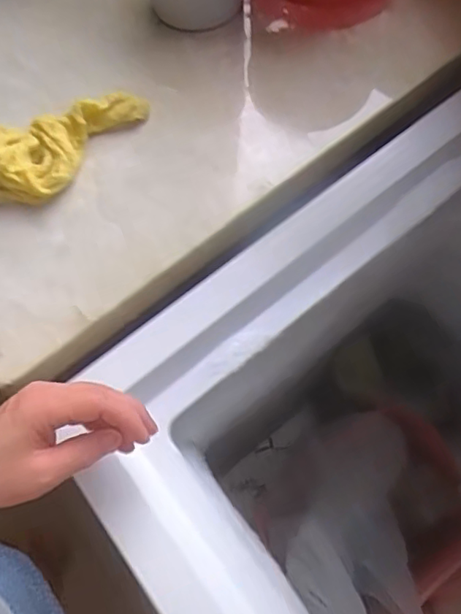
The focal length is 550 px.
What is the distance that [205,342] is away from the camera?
0.46 m

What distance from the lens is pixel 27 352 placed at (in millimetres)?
428

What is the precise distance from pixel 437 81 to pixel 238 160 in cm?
22.1

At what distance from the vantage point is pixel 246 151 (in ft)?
1.60

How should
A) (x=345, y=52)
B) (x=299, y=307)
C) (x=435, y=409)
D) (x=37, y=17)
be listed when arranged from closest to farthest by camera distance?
(x=299, y=307) → (x=345, y=52) → (x=37, y=17) → (x=435, y=409)

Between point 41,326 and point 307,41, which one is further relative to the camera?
point 307,41

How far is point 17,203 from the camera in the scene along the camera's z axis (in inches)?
18.52

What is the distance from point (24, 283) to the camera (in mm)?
454

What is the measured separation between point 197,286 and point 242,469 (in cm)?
68.7

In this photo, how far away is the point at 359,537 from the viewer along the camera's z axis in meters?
0.82

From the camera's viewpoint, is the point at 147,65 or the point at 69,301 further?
the point at 147,65

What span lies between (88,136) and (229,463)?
2.434ft

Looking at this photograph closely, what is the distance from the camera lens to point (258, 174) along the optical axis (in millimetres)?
482

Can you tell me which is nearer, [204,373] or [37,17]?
[204,373]

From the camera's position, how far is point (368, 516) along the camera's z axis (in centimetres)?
83.0

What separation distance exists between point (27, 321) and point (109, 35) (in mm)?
324

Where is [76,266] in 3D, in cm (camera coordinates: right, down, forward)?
(-12.7, -3.4, 45.4)

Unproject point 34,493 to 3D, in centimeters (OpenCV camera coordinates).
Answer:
(-11.5, 10.9, 33.5)

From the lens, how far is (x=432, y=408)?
0.90m

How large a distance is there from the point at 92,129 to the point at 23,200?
9.1cm

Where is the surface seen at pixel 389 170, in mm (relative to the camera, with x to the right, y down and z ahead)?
(148, -128, 510)

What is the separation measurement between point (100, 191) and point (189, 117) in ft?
0.38

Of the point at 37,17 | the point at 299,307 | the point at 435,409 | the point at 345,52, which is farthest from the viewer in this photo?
the point at 435,409
